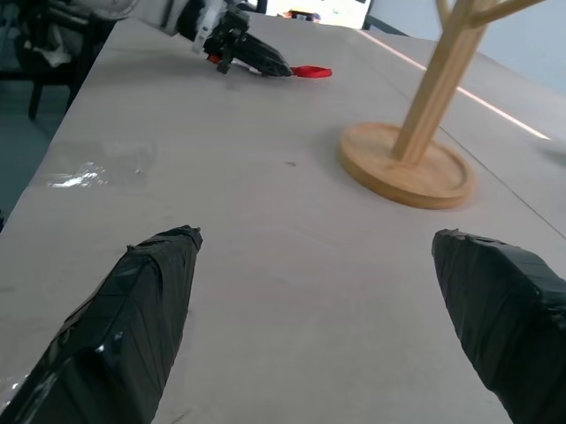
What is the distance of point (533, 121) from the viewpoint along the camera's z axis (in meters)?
0.49

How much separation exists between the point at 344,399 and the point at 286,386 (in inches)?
0.98

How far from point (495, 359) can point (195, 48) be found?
1.392ft

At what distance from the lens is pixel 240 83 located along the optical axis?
0.40 meters

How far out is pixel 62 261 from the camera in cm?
18.1

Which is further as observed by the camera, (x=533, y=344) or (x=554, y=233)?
(x=554, y=233)

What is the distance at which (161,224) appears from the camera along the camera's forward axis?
212 mm

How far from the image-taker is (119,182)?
237 mm

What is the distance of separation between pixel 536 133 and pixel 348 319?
0.44m

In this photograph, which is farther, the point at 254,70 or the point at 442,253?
the point at 254,70

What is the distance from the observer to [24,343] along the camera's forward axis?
145 millimetres

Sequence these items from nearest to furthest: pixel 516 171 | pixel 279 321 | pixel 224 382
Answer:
pixel 224 382 < pixel 279 321 < pixel 516 171

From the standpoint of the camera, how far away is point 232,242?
0.690ft

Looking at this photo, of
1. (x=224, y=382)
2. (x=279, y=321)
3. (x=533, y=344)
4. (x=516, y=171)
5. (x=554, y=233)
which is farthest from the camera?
(x=516, y=171)

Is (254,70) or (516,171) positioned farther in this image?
(254,70)

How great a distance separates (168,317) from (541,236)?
0.30 metres

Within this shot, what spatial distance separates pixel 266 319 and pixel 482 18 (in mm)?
236

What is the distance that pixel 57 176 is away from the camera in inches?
9.12

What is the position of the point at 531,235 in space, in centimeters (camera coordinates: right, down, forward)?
(19.7, 1.9, 26.8)

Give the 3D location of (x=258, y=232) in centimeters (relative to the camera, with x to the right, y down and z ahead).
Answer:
(-1.2, 1.4, 22.1)

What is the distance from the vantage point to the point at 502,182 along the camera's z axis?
32.8cm

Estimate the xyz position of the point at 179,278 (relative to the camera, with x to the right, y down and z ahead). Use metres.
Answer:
(-0.024, 0.016, 0.085)

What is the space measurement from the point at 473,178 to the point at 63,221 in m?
0.31
